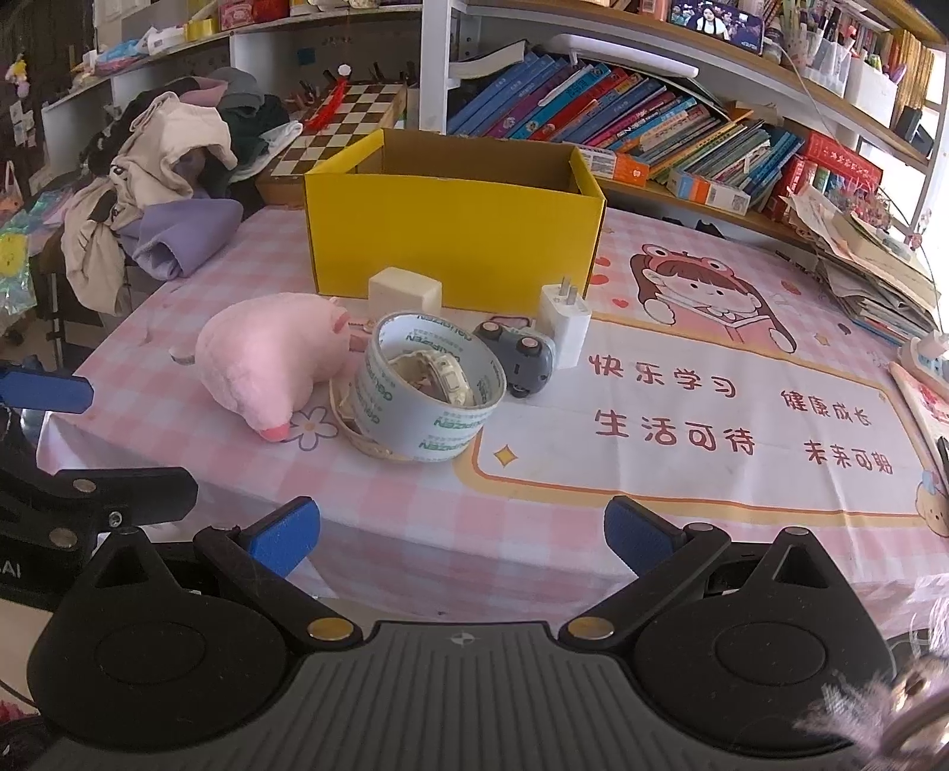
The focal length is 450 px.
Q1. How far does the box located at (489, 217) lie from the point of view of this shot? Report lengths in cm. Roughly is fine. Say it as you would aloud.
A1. thirty-two centimetres

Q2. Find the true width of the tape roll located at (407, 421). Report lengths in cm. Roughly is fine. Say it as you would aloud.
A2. seven centimetres

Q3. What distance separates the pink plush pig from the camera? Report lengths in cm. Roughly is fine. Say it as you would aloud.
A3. twenty-four centimetres

